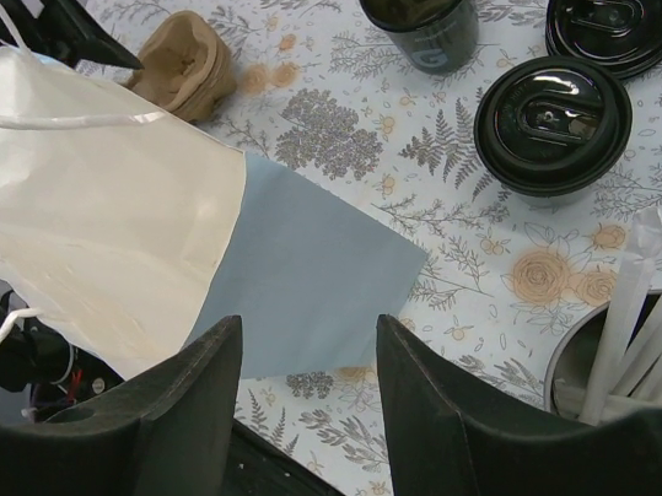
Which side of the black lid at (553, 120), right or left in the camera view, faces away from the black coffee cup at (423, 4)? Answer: Right.
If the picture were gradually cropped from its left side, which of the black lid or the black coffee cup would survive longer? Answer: The black lid.
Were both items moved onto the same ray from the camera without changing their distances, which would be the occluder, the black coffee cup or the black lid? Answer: The black lid.
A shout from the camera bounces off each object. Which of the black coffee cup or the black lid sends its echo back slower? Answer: The black coffee cup.
